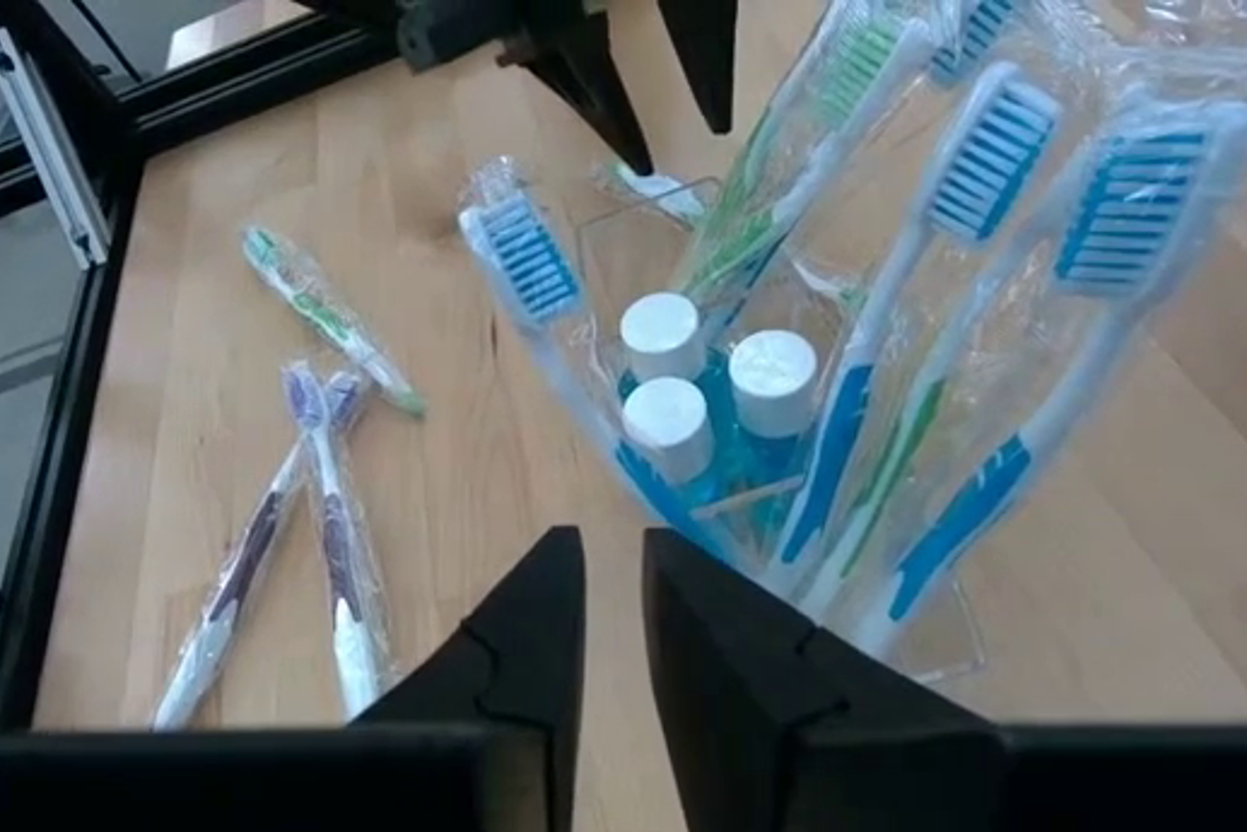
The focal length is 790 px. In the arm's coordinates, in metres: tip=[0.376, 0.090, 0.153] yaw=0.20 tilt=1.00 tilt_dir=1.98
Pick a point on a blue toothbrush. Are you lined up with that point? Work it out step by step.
Blue toothbrush: pixel (514, 249)
Spot straight below the gripper: (743, 787)
Gap right in the image ≈ -0.020 m
Gap up in the image ≈ 0.074 m
Image right, in the arm's axes = (cos(yaw), sin(yaw)) = (cos(0.20), sin(0.20)) = (0.980, 0.199)
Image up, in the arm's axes = (-sin(yaw), cos(yaw)) = (-0.199, 0.980)
Move = gap right × image right + gap up × image up = -0.020 × (0.980, 0.199) + 0.074 × (-0.199, 0.980) = (-0.034, 0.069) m
Target = tip + move = (0.376, 0.090) + (-0.034, 0.069) = (0.342, 0.159) m
Length of the move = √((-0.034)² + 0.069²) = 0.077 m
Lined up (within 0.02 m)? 0.077 ≥ 0.02, so no
